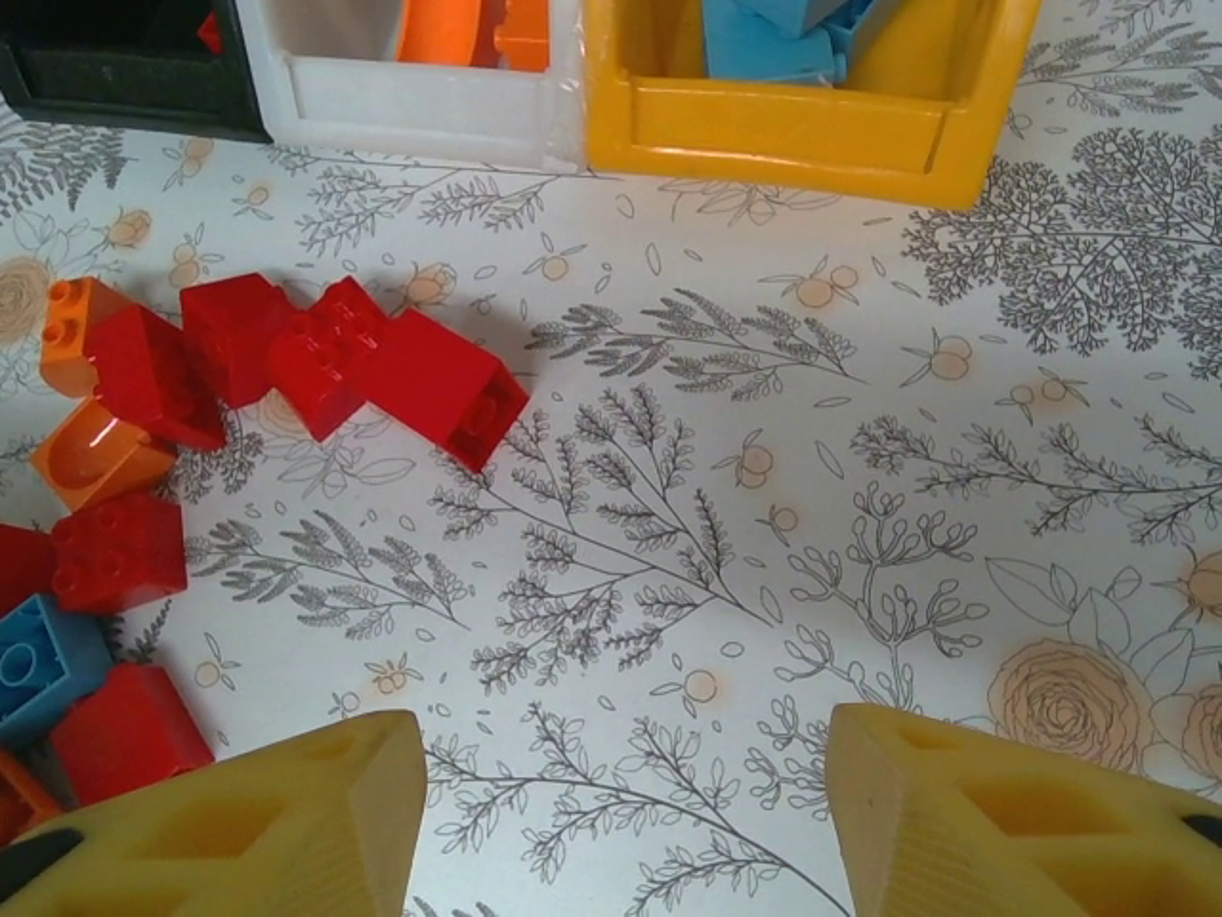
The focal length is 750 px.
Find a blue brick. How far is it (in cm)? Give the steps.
Position in the image: (745, 46)
Opposite edges: (705, 39), (831, 44)
Span in pixels = sqrt((831 - 705)**2 + (44 - 39)**2) = 126 px
True span ~ 3.9 cm
Depth = focal length * true span / span in pixels = 750 * 3.9 / 126 = 23.2 cm
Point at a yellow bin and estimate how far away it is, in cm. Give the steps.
Position in the image: (909, 128)
Opposite edges: (589, 104), (1007, 104)
Span in pixels = 1007 - 589 = 418 px
True span ~ 11.7 cm
Depth = focal length * true span / span in pixels = 750 * 11.7 / 418 = 21.0 cm
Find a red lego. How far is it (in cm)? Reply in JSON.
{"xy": [128, 736], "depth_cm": 22.4}
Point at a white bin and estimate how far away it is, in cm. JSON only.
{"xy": [333, 85], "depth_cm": 25.1}
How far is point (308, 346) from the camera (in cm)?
24.6
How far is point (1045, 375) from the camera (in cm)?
22.3
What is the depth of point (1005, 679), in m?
0.201
